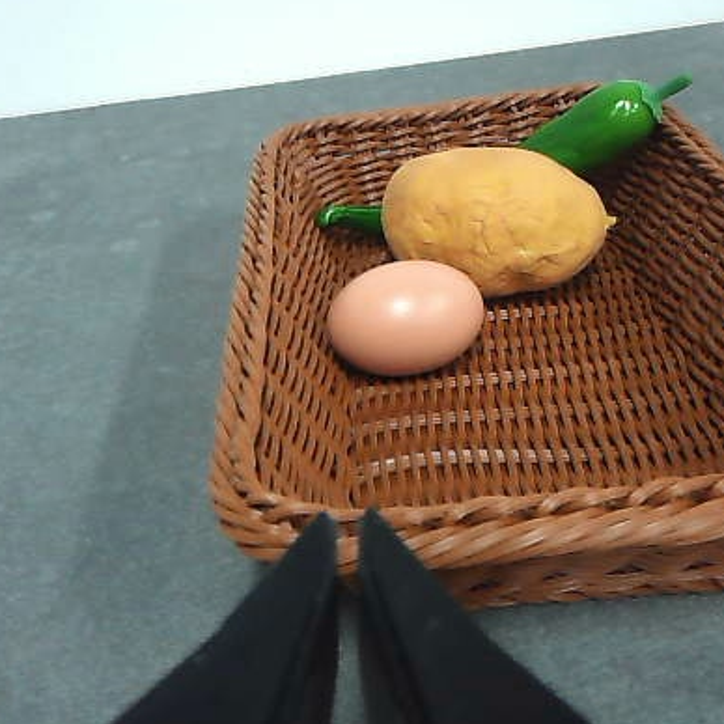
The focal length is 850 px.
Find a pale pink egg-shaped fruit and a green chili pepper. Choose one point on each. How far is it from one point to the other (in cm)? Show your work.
Pale pink egg-shaped fruit: pixel (402, 318), depth ~ 30.7 cm
Green chili pepper: pixel (618, 112), depth ~ 37.5 cm
Difference across the image ~ 13.6 cm
Depth difference = 37.5 - 30.7 = 6.8 cm
Distance = sqrt(difference across the image**2 + depth difference**2) = sqrt(13.6**2 + 6.8**2) = 15.2 cm
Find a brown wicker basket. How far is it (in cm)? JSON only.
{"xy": [683, 417], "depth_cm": 29.5}
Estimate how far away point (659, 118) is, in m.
0.378
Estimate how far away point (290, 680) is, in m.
0.082
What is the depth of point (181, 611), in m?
0.260
